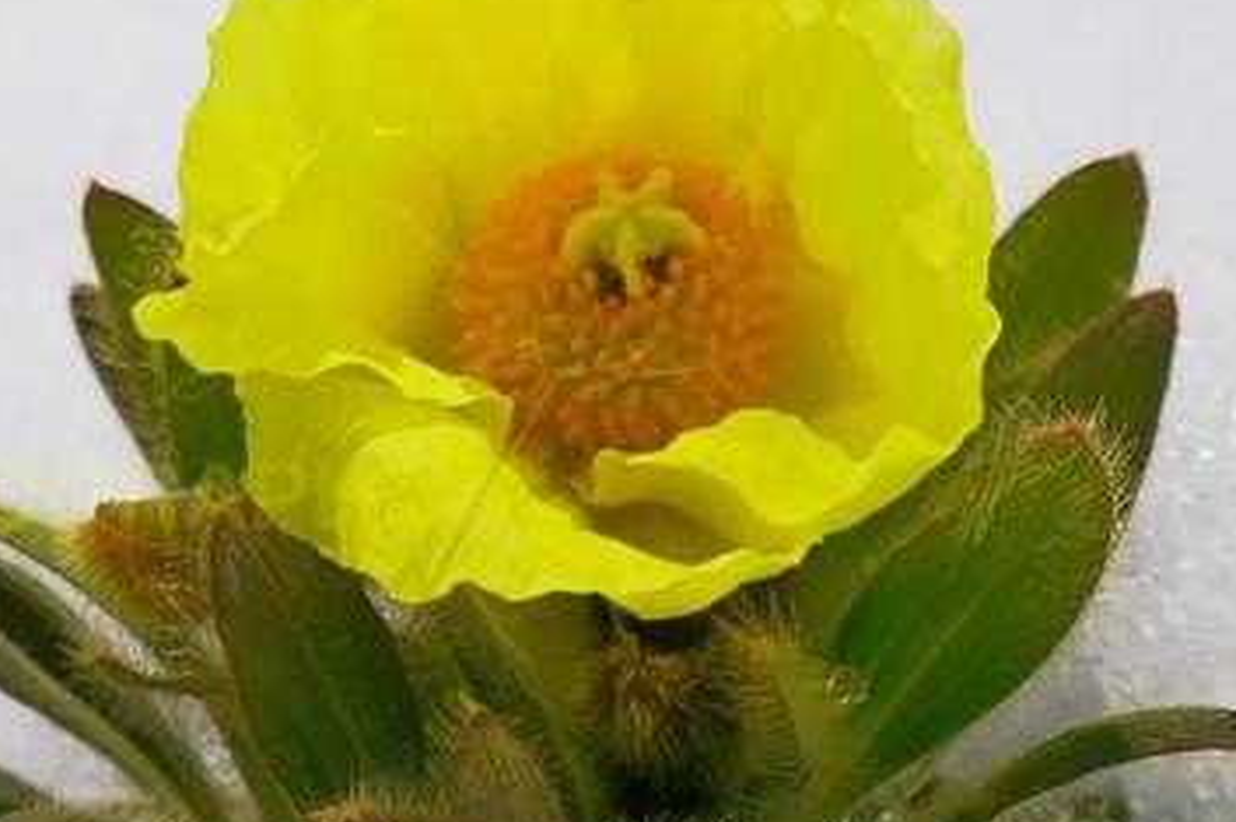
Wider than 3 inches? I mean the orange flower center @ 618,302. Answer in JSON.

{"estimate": false}

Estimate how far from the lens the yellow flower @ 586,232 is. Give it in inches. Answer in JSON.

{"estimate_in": 11.9}

